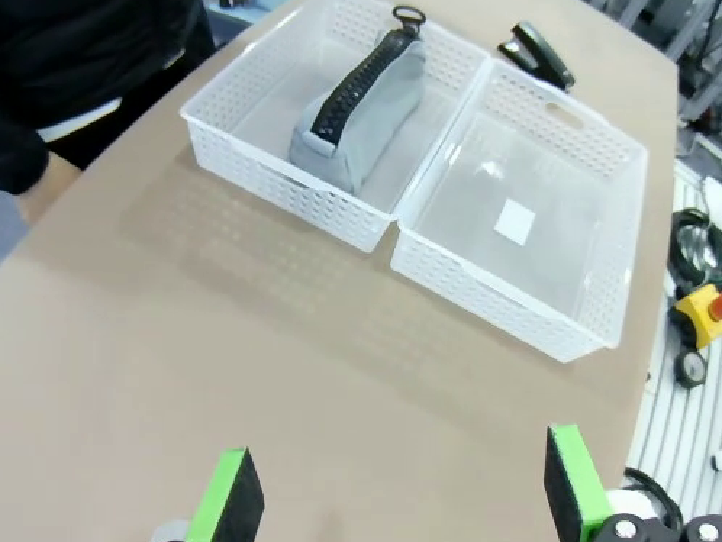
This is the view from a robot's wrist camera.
The grey waist bag near column 363, row 122 appears at a camera distance of 489 mm.
The black stapler near column 537, row 52 has a depth from the camera of 664 mm.
The distance between the lens and the spot at column 390, row 419 is 416 mm.
How much farther the spot at column 582, row 31 is than the spot at column 605, row 151 from the camera: 231 mm.
Relative to the camera, the spot at column 405, row 32 sits at a depth of 529 mm.
In the comparison between the spot at column 32, row 152 and the spot at column 61, row 332, the closer to the camera is the spot at column 61, row 332.
